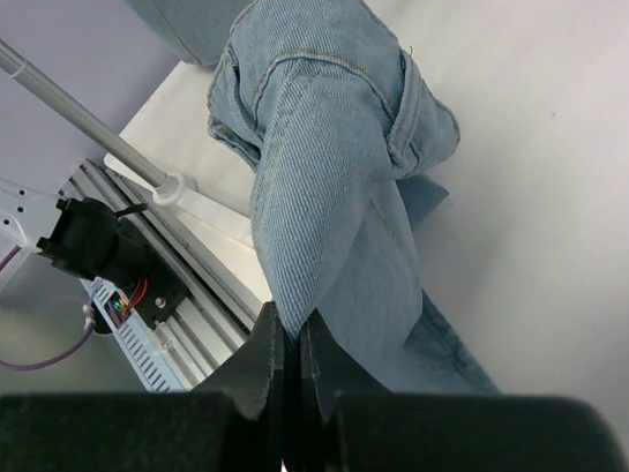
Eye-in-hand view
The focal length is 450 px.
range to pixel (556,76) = 0.46 metres
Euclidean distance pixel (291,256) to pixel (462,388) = 0.30 metres
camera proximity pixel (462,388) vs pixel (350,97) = Pixel (350,97)
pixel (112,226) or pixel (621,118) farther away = Pixel (112,226)
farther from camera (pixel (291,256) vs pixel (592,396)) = Pixel (592,396)
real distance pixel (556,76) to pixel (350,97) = 0.40 metres
